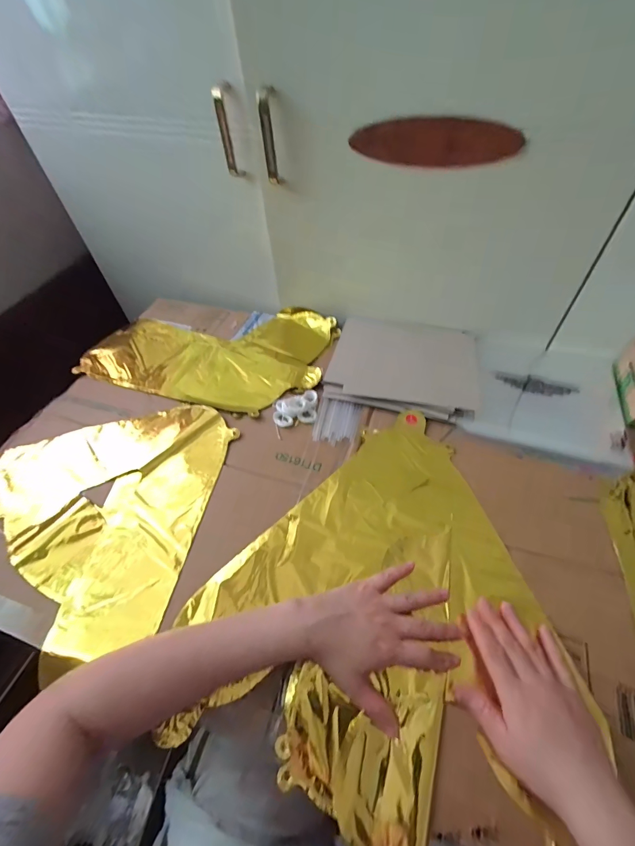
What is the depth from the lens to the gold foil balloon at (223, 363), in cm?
63.5
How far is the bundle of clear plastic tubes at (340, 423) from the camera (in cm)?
53.0
